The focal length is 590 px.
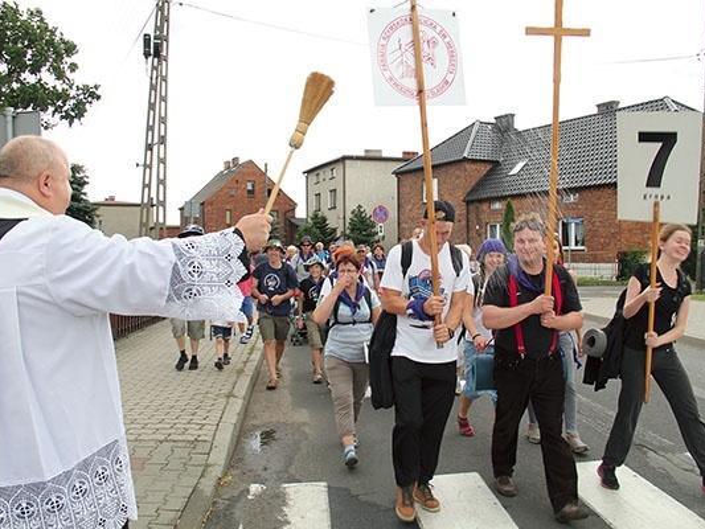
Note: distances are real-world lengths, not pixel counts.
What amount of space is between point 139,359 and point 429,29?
7.41 m

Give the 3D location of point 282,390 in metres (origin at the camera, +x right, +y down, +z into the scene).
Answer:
(-0.92, 1.65, 7.63)

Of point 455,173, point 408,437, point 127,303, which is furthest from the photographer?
point 455,173

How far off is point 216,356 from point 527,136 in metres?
31.0

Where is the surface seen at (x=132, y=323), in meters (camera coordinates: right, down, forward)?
(-4.62, 1.24, 12.25)

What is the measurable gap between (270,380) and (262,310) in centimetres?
94

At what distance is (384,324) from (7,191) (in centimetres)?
268

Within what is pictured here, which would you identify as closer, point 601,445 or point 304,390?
point 601,445

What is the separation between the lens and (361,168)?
4945 centimetres

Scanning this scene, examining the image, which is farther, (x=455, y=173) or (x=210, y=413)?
(x=455, y=173)

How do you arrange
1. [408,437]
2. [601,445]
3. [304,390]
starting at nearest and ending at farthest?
[408,437] < [601,445] < [304,390]

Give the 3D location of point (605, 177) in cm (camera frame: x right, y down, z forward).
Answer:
(1174, -403, 2741)

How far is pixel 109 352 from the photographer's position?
1.99 meters

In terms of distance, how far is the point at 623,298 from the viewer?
14.8 feet

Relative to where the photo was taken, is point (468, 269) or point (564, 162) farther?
point (564, 162)

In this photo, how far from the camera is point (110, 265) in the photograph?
5.64ft

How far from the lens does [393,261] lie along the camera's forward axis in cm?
414

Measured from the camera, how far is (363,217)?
142 ft

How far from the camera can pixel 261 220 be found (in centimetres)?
202

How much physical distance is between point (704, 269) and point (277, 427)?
60.9ft

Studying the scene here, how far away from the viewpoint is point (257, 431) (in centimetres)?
592

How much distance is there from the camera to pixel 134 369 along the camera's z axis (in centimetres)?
838

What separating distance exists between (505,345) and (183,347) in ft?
18.7
